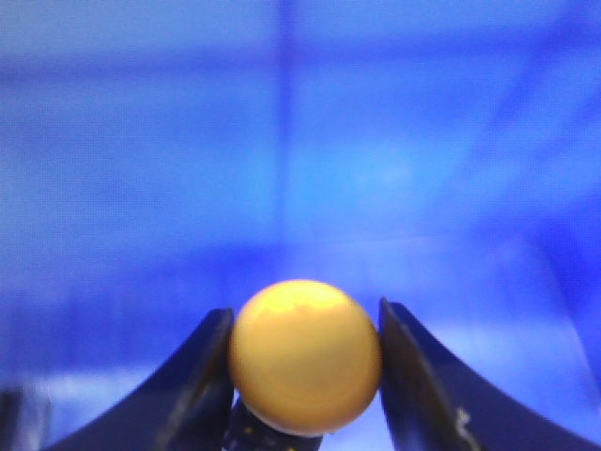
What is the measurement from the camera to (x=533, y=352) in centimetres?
21.1

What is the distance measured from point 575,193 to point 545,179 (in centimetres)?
2.1

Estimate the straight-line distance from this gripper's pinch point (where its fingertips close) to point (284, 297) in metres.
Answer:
0.018

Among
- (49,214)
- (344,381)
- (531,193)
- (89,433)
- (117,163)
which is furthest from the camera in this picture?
(531,193)

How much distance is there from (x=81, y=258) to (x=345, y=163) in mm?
114

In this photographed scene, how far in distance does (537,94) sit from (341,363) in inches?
3.48

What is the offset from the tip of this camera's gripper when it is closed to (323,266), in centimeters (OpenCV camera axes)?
(0.9, -0.8, 10.2)

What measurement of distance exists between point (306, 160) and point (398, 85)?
0.037m

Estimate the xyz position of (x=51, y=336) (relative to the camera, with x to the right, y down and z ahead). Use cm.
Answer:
(-10.8, 5.2, 19.8)

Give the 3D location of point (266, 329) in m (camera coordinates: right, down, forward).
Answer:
(-0.008, 0.025, 0.101)

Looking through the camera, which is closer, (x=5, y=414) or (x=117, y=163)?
(x=117, y=163)

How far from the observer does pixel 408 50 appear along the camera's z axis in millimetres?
105

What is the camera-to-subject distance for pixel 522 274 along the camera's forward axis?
22.4 centimetres

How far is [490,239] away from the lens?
0.215 m

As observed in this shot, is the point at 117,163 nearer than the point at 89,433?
No

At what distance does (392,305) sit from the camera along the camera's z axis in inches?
4.39

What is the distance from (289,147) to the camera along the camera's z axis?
0.433 ft

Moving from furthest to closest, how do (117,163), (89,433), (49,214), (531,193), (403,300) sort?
1. (403,300)
2. (531,193)
3. (49,214)
4. (117,163)
5. (89,433)

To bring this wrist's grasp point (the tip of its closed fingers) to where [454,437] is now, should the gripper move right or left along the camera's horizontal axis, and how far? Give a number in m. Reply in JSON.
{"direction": "right", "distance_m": 0.020}

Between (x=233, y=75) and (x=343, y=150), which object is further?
(x=343, y=150)

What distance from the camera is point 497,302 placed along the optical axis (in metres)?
0.220

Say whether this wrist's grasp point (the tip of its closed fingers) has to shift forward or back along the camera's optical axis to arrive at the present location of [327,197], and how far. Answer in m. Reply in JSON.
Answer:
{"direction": "forward", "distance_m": 0.045}

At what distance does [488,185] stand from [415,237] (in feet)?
0.145

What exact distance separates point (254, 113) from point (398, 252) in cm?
12.3

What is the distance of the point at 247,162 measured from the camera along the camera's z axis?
0.445 feet

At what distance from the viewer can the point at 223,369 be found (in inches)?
3.87

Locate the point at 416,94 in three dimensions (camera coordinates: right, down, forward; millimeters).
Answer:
(29, -31, 118)
